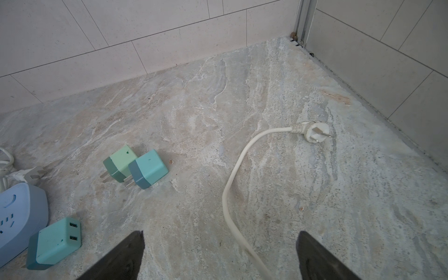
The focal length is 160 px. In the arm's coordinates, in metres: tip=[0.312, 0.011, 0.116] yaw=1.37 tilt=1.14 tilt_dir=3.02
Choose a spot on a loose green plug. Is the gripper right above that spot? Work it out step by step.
Loose green plug: at (120, 162)
Spot straight below the gripper: (230, 260)
Error right in the image ≈ -0.164 m
Error up in the image ≈ 0.122 m
Image right, in the arm's axes = (cos(yaw), sin(yaw)) = (cos(1.37), sin(1.37)) = (0.199, 0.980)
Image up, in the arm's axes = (-sin(yaw), cos(yaw)) = (-0.980, 0.199)
Move = error right × image right + error up × image up = -0.164 × (0.199, 0.980) + 0.122 × (-0.980, 0.199) = (-0.152, -0.136) m
Goal = tip + move = (0.312, 0.011) + (-0.152, -0.136) = (0.160, -0.125) m
Distance to move = √((-0.152)² + (-0.136)²) = 0.204 m
Lined up (within 0.02 m)? 0.204 ≥ 0.02, so no
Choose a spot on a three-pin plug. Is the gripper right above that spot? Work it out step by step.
Three-pin plug: at (315, 132)
Spot straight below the gripper: (230, 260)
Error right in the image ≈ 0.134 m
Error up in the image ≈ 0.140 m
Image right, in the arm's axes = (cos(yaw), sin(yaw)) = (cos(1.37), sin(1.37)) = (0.199, 0.980)
Image up, in the arm's axes = (-sin(yaw), cos(yaw)) = (-0.980, 0.199)
Move = error right × image right + error up × image up = 0.134 × (0.199, 0.980) + 0.140 × (-0.980, 0.199) = (-0.111, 0.159) m
Goal = tip + move = (0.312, 0.011) + (-0.111, 0.159) = (0.201, 0.170) m
Distance to move = √((-0.111)² + 0.159²) = 0.194 m
Lined up (within 0.02 m)? 0.194 ≥ 0.02, so no
